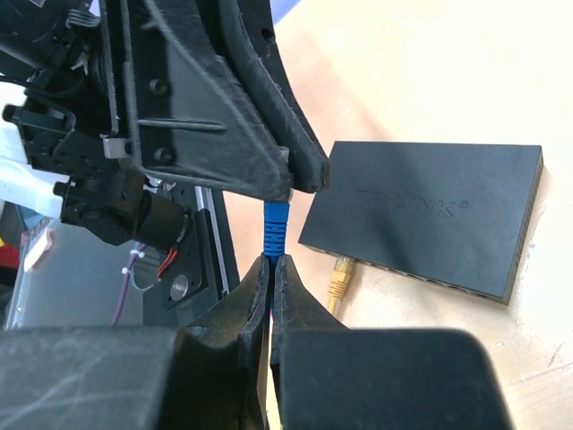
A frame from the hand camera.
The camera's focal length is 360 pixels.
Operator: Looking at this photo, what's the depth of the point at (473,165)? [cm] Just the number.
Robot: 23.7
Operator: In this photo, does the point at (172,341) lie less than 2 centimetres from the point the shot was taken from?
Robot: nope
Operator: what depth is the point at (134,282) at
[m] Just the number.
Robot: 0.480
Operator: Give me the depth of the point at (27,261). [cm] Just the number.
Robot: 76.8
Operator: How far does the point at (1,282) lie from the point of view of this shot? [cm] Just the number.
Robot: 192.5
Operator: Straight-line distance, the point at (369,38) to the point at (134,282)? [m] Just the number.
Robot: 0.422
